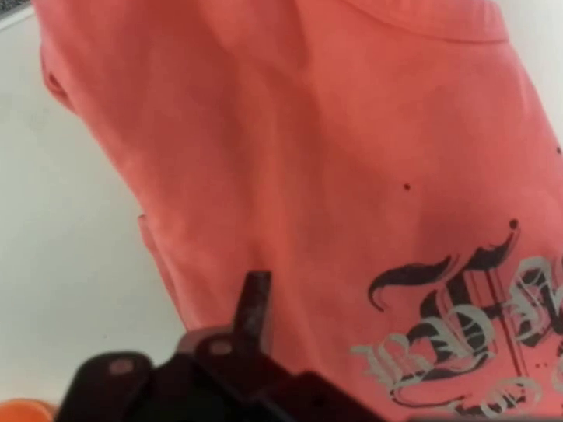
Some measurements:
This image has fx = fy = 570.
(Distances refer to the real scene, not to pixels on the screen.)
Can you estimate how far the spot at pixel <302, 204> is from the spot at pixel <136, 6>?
The distance separating the spot at pixel <136, 6> and the spot at pixel <302, 204> is roughly 7.9 cm.
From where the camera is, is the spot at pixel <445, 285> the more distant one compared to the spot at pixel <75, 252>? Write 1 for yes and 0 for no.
0
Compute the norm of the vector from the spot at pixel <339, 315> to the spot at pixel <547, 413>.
The real-world distance between the spot at pixel <339, 315> and the spot at pixel <547, 413> is approximately 9.6 cm.
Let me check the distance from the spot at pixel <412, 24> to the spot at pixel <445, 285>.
The 3D distance between the spot at pixel <412, 24> and the spot at pixel <445, 285> comes to 8.5 cm.
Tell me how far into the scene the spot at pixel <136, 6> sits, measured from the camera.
The depth of the spot at pixel <136, 6> is 17.5 cm.
